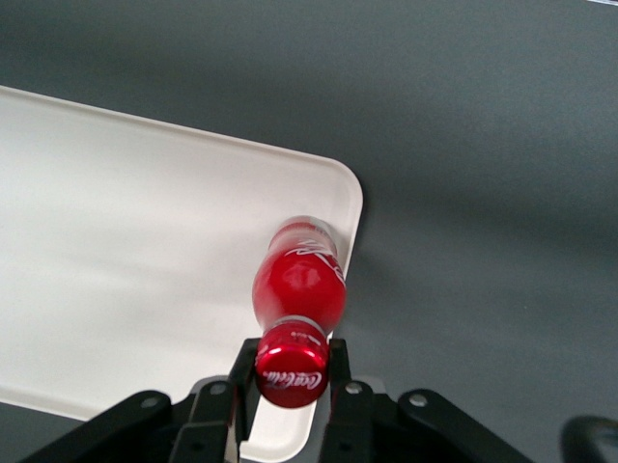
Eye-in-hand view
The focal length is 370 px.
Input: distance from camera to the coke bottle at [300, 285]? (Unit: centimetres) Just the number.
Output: 17.5
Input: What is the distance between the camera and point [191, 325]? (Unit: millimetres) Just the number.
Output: 323
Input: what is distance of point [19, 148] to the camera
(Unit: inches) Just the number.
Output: 12.5
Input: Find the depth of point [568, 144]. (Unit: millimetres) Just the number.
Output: 312
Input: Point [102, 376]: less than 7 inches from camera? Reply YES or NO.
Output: NO
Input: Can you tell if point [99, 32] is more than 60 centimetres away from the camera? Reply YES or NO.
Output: NO
